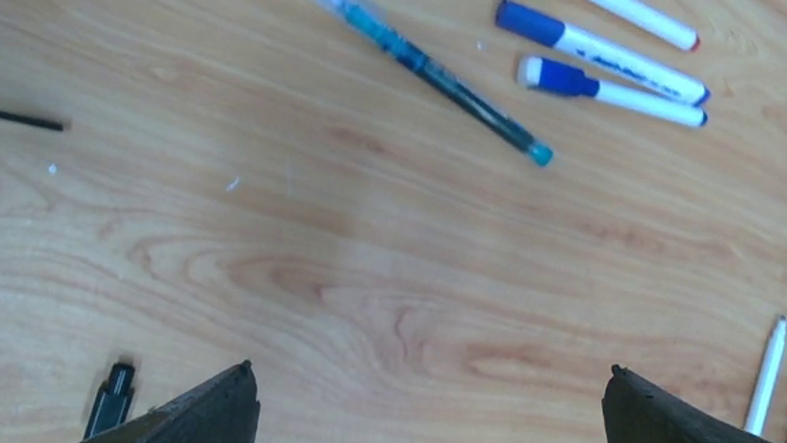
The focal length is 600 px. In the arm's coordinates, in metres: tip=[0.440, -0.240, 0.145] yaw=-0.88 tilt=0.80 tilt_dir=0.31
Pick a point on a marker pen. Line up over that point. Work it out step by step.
Marker pen: pixel (518, 17)
Spot straight below the gripper: (329, 304)
Offset right in the picture ≈ 0.082 m
Offset up in the picture ≈ 0.127 m
Picture right, in the arm's axes = (cos(yaw), sin(yaw)) = (cos(-0.88), sin(-0.88)) = (0.637, -0.771)
Picture up, in the arm's axes = (-sin(yaw), cos(yaw)) = (0.771, 0.637)
Move = offset right · picture right + offset up · picture up = 0.082 · (0.637, -0.771) + 0.127 · (0.771, 0.637) = (0.150, 0.018) m
Goal = tip + move = (0.440, -0.240) + (0.150, 0.018) = (0.590, -0.222) m
Length of the move = √(0.150² + 0.018²) = 0.151 m
Lined up before the move (within 0.02 m)? 0.151 ≥ 0.02, so no
